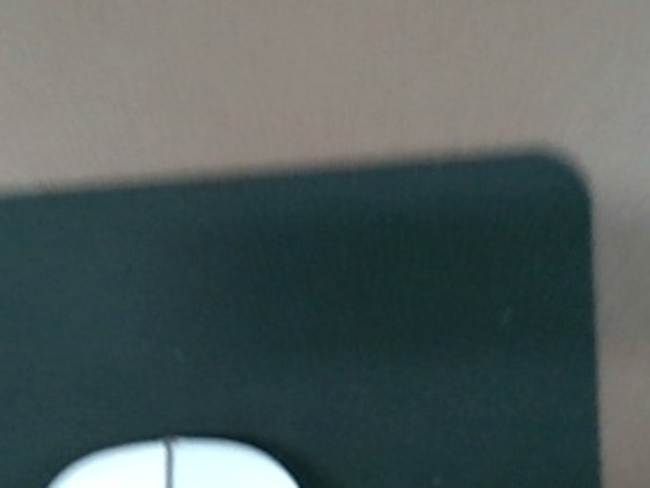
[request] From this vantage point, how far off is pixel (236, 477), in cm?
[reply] roughly 16 cm
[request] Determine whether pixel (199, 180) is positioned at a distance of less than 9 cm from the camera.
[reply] no
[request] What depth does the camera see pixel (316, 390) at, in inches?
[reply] roughly 7 in
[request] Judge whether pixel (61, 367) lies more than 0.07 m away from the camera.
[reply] yes
